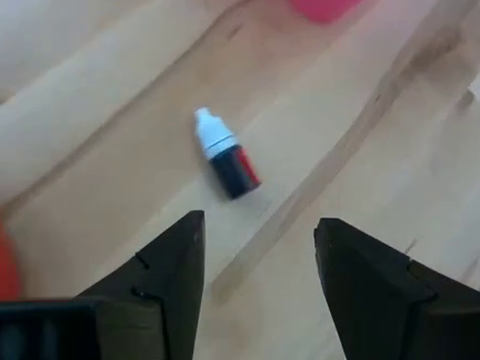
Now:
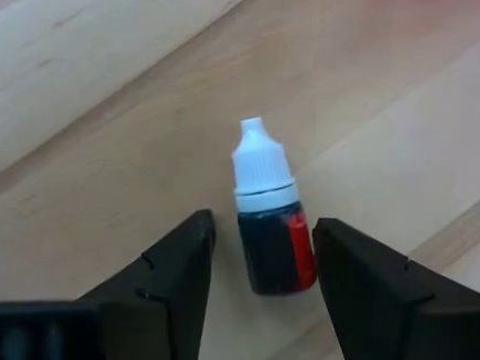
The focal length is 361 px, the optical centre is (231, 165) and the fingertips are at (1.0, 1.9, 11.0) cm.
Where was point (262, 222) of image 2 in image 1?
[222, 158]
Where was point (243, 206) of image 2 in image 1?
[210, 154]
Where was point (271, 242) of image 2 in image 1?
[229, 166]
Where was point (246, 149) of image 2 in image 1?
[202, 123]
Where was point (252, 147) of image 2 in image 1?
[206, 121]
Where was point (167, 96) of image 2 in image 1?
[153, 105]
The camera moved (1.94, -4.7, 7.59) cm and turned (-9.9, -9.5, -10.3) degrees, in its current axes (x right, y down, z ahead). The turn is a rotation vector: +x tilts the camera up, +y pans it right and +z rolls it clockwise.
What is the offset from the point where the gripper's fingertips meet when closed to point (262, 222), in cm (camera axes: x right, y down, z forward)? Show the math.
Match in image 1: (222, 158)
Lens distortion: small
Corrected for the turn = (222, 158) rotated by (9.9, 9.5, 10.3) degrees = (290, 98)
Disparity in y = 98 − 222 = -124 px
Pixels from centre = 98 − 165 = -67 px
Depth = (focal length × move down − pixels from centre × move ahead) ÷ disparity = (361 × (-4.7) − (-67) × 7.59) ÷ (-124) = (-1696.7 − (-508.53)) ÷ (-124) = -1188.17 ÷ (-124) = 9.6 cm
Right of the camera = (x − centre x) × depth ÷ focal length = (262 − 231) × 9.6 ÷ 361 = 0.8 cm
Down from the camera = (y − centre y) × depth ÷ focal length = (222 − 165) × 9.6 ÷ 361 = 1.5 cm
From the fingertips = (right, down, depth) − fingertips = (0.8, 1.5, 9.6) − (1.0, 1.9, 11.0) = (-0.2, -0.4, -1.4) cm
Between the fingers? yes
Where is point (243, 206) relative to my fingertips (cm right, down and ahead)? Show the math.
Match in image 1: (210, 154)
Lens distortion: small
Corrected for the turn = (210, 154) rotated by (9.9, 9.5, 10.3) degrees = (278, 92)
Disparity in y = 92 − 206 = -114 px
Pixels from centre = 92 − 165 = -73 px
Depth = (focal length × move down − pixels from centre × move ahead) ÷ disparity = (361 × (-4.7) − (-73) × 7.59) ÷ (-114) = (-1696.7 − (-554.07)) ÷ (-114) = -1142.63 ÷ (-114) = 10.0 cm
Right of the camera = (x − centre x) × depth ÷ focal length = (243 − 231) × 10.0 ÷ 361 = 0.3 cm
Down from the camera = (y − centre y) × depth ÷ focal length = (206 − 165) × 10.0 ÷ 361 = 1.1 cm
From the fingertips = (right, down, depth) − fingertips = (0.3, 1.1, 10.0) − (1.0, 1.9, 11.0) = (-0.7, -0.8, -1.0) cm
Between the fingers? maybe
